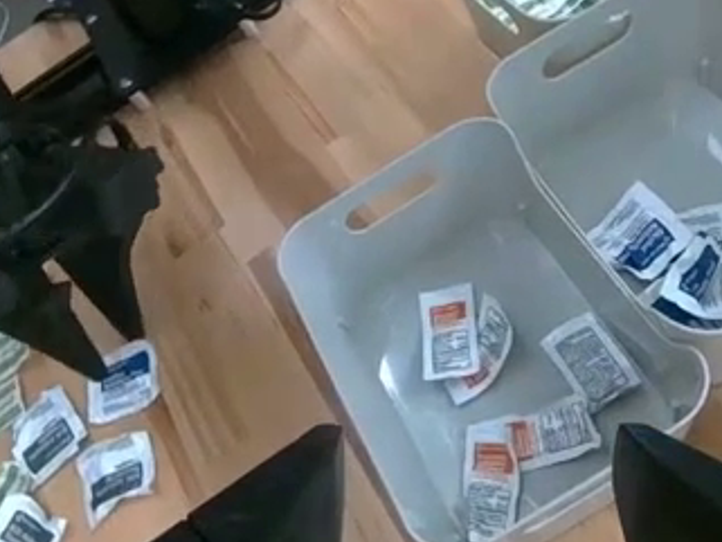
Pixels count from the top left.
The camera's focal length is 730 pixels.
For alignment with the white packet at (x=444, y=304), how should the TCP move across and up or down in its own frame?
right by 2 millimetres, down by 82 millimetres
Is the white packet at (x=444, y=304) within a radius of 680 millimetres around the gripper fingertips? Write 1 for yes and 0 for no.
1
